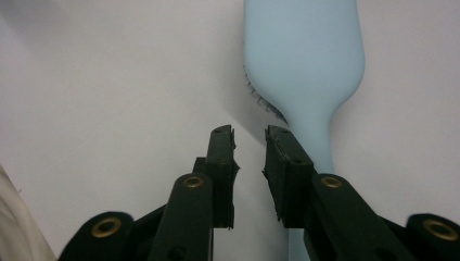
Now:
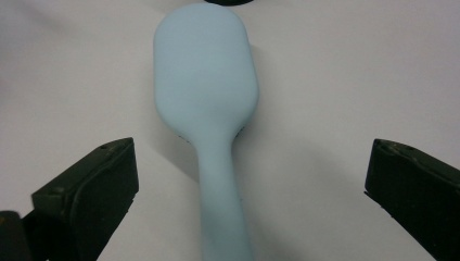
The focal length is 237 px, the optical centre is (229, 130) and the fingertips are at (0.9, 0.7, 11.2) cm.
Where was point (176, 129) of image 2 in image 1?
[269, 97]
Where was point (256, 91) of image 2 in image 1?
[362, 67]
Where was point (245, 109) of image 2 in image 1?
[349, 85]
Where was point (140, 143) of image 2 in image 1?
[208, 96]
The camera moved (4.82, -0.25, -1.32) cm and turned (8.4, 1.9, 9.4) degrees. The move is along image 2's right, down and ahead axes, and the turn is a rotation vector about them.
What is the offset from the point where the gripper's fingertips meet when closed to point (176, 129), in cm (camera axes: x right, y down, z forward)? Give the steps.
Same point in image 1: (269, 97)
Lens distortion: small
Without the rotation = (269, 97) rotated by (-8.4, -1.9, -9.4) degrees = (258, 127)
Disparity in x = 258 - 176 = 82 px
Pixels from centre = 258 - 229 = 29 px
Depth = (focal length * move right - pixels from centre * move ahead) / disparity = (237 * 4.82 - 29 * (-1.32)) / 82 = (1142.34 - (-38.28)) / 82 = 1180.62 / 82 = 14.4 cm
Right of the camera = (x - centre x) * depth / focal length = (176 - 229) * 14.4 / 237 = -3.2 cm
Down from the camera = (y - centre y) * depth / focal length = (129 - 130) * 14.4 / 237 = -0.1 cm
Offset = (right, down, depth) - fingertips = (-3.2, -0.1, 14.4) - (0.9, 0.7, 11.2) = (-4.1, -0.8, 3.2) cm
If I closed now, would that point be between the fingertips? no
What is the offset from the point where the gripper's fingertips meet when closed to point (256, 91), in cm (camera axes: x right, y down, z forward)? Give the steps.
Same point in image 1: (362, 67)
Lens distortion: small
Without the rotation = (362, 67) rotated by (-8.4, -1.9, -9.4) degrees = (339, 85)
Disparity in x = 339 - 256 = 83 px
Pixels from centre = 339 - 229 = 110 px
Depth = (focal length * move right - pixels from centre * move ahead) / disparity = (237 * 4.82 - 110 * (-1.32)) / 83 = (1142.34 - (-145.2)) / 83 = 1287.54 / 83 = 15.5 cm
Right of the camera = (x - centre x) * depth / focal length = (256 - 229) * 15.5 / 237 = 1.8 cm
Down from the camera = (y - centre y) * depth / focal length = (91 - 130) * 15.5 / 237 = -2.6 cm
Offset = (right, down, depth) - fingertips = (1.8, -2.6, 15.5) - (0.9, 0.7, 11.2) = (0.9, -3.3, 4.3) cm
If I closed now, would that point be between the fingertips? no
